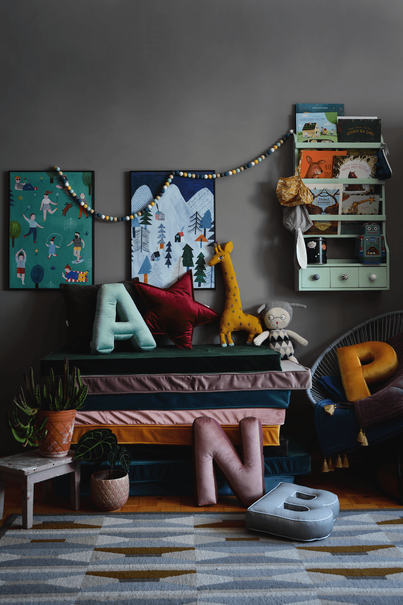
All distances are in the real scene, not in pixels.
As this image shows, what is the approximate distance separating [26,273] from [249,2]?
87.8 inches

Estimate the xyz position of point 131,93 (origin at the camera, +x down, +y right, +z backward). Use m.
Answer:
(-1.33, -0.45, -2.67)

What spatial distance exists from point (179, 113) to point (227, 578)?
8.17 ft

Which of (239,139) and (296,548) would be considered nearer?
(296,548)

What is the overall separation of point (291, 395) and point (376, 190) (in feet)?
4.65

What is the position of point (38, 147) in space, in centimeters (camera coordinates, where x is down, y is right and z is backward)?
(-98, -103, -264)

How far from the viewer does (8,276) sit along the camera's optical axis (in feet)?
8.64

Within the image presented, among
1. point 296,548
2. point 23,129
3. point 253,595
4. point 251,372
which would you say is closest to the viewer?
point 253,595

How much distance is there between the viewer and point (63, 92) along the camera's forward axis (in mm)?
2652

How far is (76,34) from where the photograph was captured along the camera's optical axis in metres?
2.65

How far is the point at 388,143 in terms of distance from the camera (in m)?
2.74

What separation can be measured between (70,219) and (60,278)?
14.8 inches

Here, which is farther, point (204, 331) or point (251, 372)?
point (204, 331)

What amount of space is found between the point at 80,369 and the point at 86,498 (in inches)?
25.5

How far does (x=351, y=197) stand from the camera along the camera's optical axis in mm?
2672

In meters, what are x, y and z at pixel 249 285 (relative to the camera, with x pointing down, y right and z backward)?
(-0.11, 0.31, -2.70)

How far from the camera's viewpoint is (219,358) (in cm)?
216

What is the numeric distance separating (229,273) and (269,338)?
467mm

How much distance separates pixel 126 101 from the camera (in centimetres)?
267

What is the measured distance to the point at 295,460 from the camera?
7.04 feet

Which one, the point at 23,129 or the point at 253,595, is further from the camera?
the point at 23,129

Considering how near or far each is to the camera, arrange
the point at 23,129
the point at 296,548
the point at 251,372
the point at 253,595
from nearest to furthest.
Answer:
the point at 253,595 → the point at 296,548 → the point at 251,372 → the point at 23,129

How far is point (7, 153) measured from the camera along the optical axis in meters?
2.64
